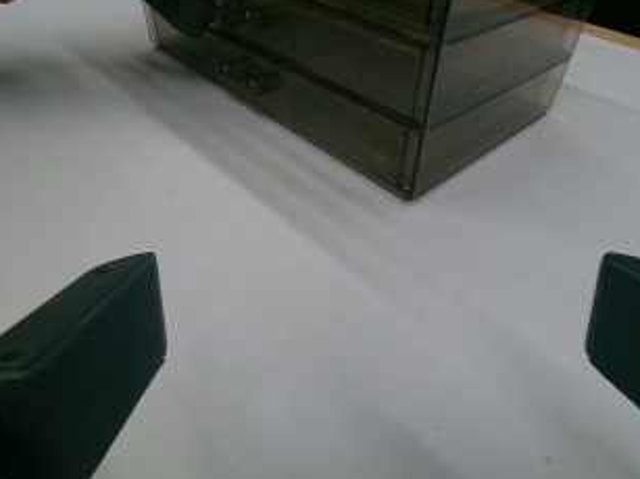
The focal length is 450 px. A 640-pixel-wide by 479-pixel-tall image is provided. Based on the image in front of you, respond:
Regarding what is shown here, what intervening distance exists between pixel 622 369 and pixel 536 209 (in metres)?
0.128

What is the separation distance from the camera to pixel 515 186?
0.212 metres

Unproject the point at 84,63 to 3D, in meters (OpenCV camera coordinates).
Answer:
(-0.153, -0.115, 0.300)

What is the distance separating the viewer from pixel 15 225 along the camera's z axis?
0.187 meters

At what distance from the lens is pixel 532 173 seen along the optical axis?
8.67 inches

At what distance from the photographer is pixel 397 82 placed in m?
0.174

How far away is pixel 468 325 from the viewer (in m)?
0.154

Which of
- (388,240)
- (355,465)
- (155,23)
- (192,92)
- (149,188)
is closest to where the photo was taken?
(355,465)

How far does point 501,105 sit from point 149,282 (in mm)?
190

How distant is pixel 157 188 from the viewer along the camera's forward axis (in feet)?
0.678

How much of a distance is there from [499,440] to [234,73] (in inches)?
8.62

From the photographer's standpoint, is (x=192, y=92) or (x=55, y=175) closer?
(x=55, y=175)

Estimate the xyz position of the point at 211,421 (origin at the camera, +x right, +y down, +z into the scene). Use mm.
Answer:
(-31, 52, 130)

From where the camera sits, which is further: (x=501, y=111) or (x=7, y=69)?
(x=7, y=69)

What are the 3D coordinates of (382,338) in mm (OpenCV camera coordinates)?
(21, 33, 150)

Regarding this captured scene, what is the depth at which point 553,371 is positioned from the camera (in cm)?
14.2

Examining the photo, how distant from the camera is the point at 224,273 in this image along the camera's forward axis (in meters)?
0.170

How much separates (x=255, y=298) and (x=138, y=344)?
0.082m

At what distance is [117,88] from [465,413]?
10.25 inches

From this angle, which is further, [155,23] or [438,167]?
[155,23]

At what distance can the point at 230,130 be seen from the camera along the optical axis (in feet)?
0.798

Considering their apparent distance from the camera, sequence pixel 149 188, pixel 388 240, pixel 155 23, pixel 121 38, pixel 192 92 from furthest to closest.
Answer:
pixel 121 38
pixel 155 23
pixel 192 92
pixel 149 188
pixel 388 240

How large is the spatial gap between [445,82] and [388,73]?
0.022 m
